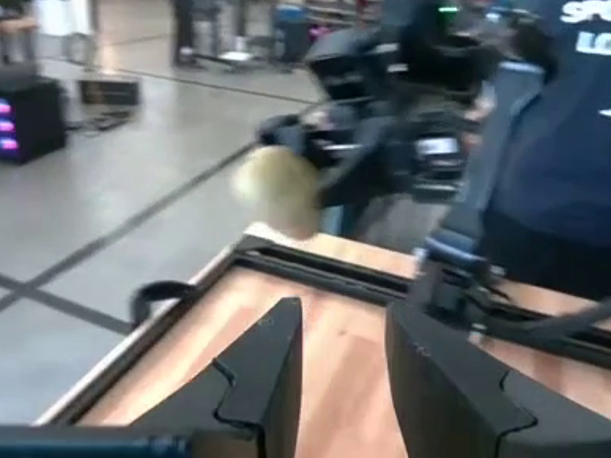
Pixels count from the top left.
Prompt: Report the depth value at the spot at (260,49). Round it.
Response: The camera is 6.1 m from the spot at (260,49).

Prompt: Is it the spot at (246,169) or the spot at (555,356) that's closer to the camera?
Response: The spot at (246,169), by the look of it.

Prompt: Could you estimate how far the spot at (153,169) is from the camera? Round it.
Response: Somewhere near 3.5 m.

